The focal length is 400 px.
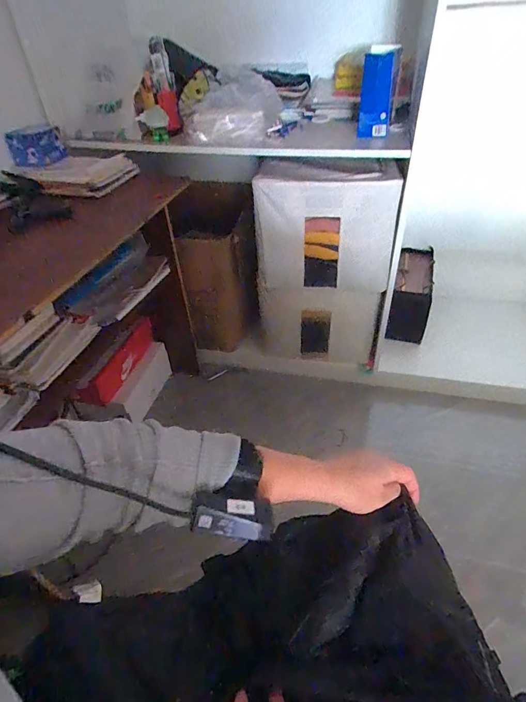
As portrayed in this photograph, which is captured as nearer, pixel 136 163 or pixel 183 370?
pixel 136 163

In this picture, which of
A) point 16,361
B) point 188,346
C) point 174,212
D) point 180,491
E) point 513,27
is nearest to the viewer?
point 180,491

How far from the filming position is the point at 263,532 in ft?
1.121

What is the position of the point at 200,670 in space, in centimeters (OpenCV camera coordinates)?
(-6.1, 31.1, 38.6)

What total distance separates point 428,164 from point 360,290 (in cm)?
48.4

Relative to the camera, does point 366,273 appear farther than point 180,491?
Yes

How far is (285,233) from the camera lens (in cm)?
113.9

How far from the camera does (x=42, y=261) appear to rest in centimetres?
92.8

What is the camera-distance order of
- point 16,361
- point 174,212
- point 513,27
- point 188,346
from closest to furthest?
point 16,361
point 513,27
point 174,212
point 188,346

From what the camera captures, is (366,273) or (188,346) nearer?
(366,273)

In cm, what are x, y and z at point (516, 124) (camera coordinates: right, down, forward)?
(74.8, -66.7, 117.0)

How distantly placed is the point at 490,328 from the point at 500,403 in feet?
1.267

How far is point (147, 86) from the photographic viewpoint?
1044mm

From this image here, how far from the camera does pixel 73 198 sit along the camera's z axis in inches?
37.36

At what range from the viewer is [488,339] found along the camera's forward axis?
1636 millimetres

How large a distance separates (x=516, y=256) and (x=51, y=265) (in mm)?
1576

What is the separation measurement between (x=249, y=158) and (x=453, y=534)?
112.3 centimetres

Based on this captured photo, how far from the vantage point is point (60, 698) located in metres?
0.333

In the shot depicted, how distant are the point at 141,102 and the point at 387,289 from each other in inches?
35.52

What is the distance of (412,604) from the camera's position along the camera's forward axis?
402 mm

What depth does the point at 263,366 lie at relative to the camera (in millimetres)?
1494

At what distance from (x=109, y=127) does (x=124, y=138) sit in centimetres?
4.6

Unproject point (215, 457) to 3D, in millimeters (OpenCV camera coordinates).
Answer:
(-44, 100, 371)
